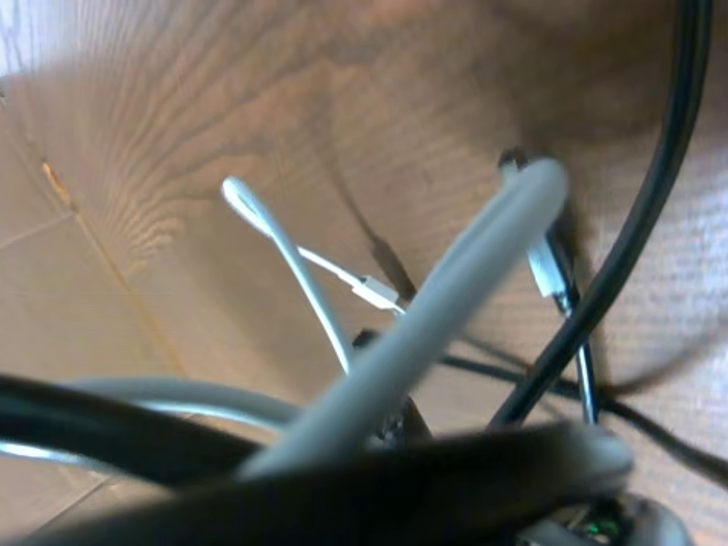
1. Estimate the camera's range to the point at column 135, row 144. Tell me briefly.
That's 35.1 cm.
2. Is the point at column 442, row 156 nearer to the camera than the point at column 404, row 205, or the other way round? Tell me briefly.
The point at column 442, row 156, by the look of it.
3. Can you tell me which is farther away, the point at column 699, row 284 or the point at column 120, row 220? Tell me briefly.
The point at column 120, row 220 is the farther one.
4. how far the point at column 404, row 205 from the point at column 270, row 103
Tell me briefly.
Around 7.1 cm, point to point.
